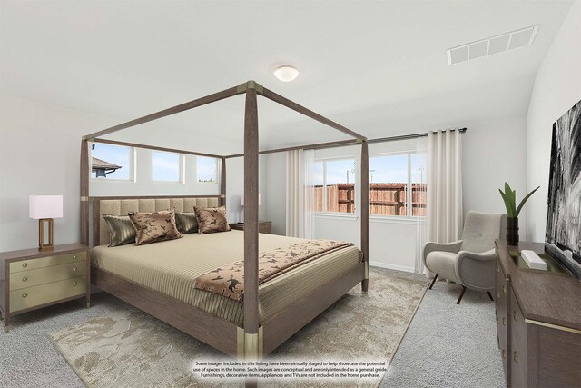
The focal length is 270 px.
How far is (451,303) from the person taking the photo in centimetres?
302

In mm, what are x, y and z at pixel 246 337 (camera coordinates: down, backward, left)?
(895, -1681, 275)

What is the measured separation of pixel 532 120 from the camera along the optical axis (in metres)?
3.06

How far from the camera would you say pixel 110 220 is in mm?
3246

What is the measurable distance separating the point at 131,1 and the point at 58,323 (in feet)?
9.52

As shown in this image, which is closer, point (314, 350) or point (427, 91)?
point (314, 350)

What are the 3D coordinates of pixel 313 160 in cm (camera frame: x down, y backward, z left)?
(-64, -517, -44)

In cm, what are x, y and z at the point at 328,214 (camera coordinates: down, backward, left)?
(40, -515, -72)

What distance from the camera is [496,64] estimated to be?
2666 millimetres

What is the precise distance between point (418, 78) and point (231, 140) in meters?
3.40

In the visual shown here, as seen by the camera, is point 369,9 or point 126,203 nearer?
point 369,9

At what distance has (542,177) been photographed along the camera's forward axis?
2521 mm

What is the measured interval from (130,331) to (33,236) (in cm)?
170

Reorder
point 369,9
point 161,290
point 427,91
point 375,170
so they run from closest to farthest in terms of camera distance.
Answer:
point 369,9, point 161,290, point 427,91, point 375,170

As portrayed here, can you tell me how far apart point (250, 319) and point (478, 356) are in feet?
5.87

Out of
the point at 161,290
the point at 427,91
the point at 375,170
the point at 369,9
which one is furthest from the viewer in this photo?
the point at 375,170

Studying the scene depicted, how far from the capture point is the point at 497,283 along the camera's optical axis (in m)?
2.14

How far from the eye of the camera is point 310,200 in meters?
5.20

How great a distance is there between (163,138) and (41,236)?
6.47 ft

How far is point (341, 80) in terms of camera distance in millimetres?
3018

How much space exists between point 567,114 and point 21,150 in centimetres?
477

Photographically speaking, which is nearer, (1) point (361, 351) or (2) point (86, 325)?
(1) point (361, 351)

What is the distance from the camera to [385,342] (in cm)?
226
